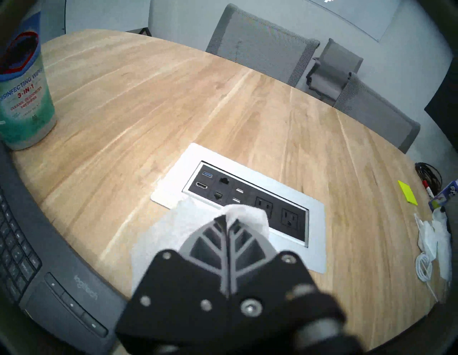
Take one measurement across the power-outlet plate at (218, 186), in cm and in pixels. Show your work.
Real span: about 18.4 cm
Edge pixels: (195, 175), (308, 228)
Span in the image = sqrt((308 - 195)^2 + (228 - 175)^2) = 125 px
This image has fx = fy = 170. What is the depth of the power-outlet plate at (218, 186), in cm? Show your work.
Distance from the camera = focal length * real span / span in the image = 170 * 18.4 / 125 = 25.0 cm
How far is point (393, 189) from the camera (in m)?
0.40
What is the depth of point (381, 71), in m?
1.59
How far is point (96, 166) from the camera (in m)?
0.21
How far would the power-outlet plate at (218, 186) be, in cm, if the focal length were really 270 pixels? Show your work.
Distance from the camera = focal length * real span / span in the image = 270 * 18.4 / 125 = 39.7 cm
